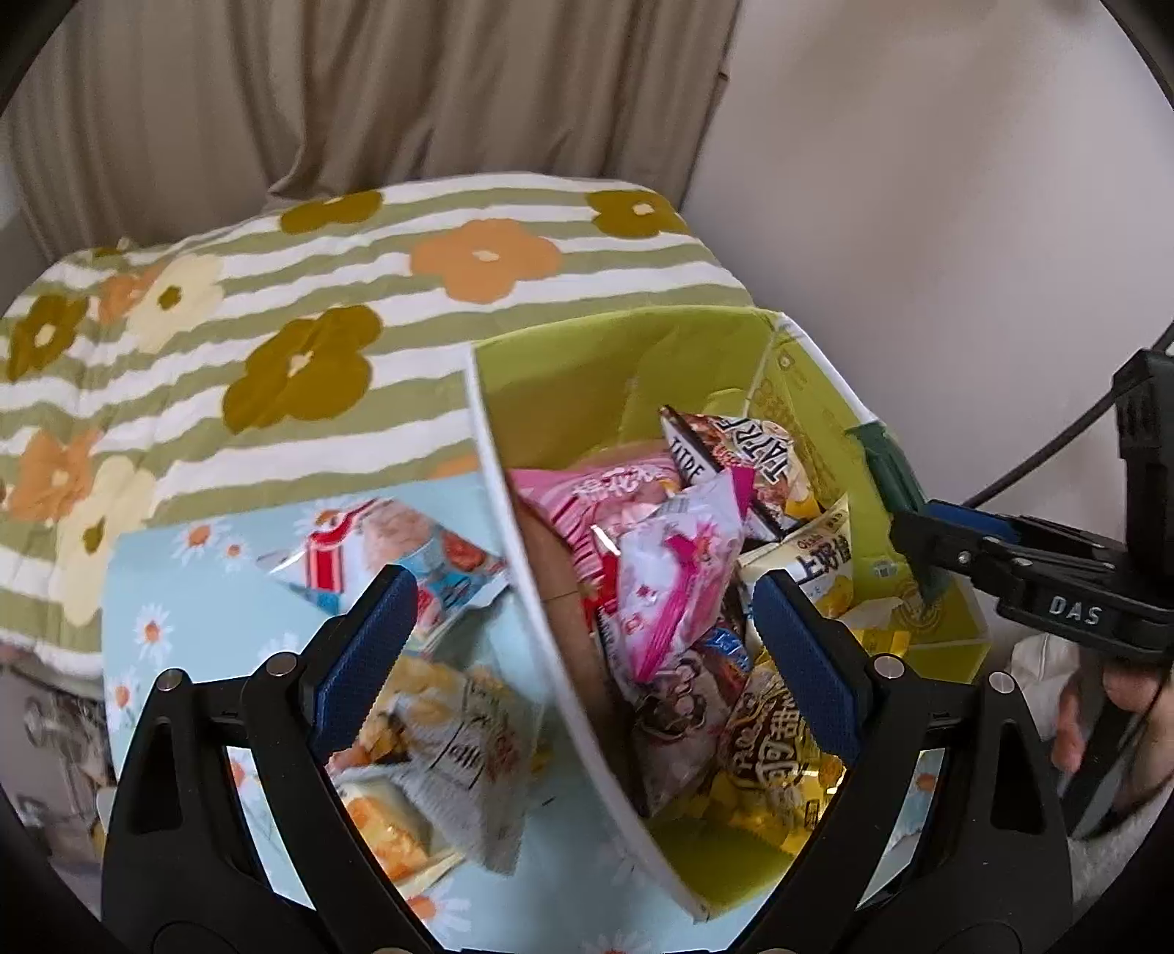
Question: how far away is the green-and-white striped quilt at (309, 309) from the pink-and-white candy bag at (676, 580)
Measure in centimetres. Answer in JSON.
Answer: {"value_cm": 77.2}

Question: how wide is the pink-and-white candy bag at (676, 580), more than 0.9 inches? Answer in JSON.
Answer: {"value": true}

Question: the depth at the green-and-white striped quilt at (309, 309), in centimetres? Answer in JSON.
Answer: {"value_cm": 66.5}

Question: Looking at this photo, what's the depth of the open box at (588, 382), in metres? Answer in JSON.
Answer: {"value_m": 0.296}

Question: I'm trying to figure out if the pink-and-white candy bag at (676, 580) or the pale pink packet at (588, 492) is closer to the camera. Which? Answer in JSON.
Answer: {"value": "pink-and-white candy bag"}

